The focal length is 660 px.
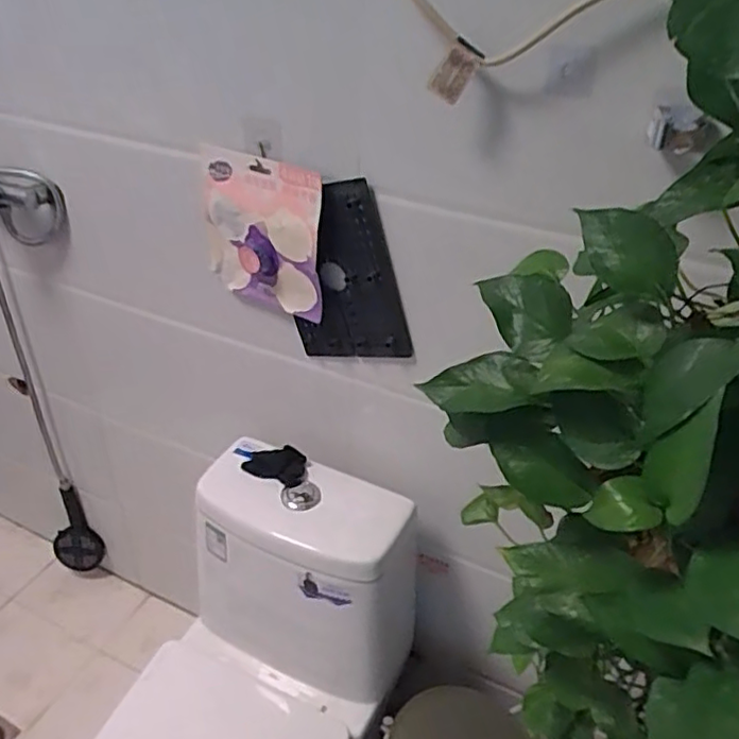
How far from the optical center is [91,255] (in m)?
1.193

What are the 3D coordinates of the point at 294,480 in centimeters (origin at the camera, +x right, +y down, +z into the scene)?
(-12.1, 17.9, 106.4)

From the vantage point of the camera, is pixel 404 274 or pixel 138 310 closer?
pixel 404 274

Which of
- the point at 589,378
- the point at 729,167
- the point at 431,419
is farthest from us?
the point at 431,419

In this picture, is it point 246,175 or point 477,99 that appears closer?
point 477,99

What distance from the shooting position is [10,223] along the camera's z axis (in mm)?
1191

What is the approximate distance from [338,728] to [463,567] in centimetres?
33.0

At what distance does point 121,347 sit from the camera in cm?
128.7

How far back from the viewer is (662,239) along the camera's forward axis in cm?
41.0

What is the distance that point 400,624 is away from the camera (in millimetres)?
1193

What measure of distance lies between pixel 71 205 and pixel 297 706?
946 millimetres

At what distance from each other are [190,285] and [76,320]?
0.325m

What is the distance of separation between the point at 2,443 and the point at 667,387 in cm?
172.3

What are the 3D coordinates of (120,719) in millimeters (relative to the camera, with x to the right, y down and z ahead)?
(-401, 563, 1059)

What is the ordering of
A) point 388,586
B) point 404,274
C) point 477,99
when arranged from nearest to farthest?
point 477,99, point 404,274, point 388,586

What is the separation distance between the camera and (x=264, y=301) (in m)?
1.029

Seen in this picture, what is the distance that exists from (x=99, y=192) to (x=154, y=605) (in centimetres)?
116.5

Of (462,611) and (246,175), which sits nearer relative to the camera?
(246,175)

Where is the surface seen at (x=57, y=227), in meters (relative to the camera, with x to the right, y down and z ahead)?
(-0.540, -0.245, 1.139)

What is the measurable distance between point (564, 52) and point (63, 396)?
124.7cm

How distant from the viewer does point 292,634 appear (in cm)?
123.0

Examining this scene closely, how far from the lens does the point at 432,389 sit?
1.701 ft

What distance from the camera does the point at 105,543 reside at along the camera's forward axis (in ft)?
5.782
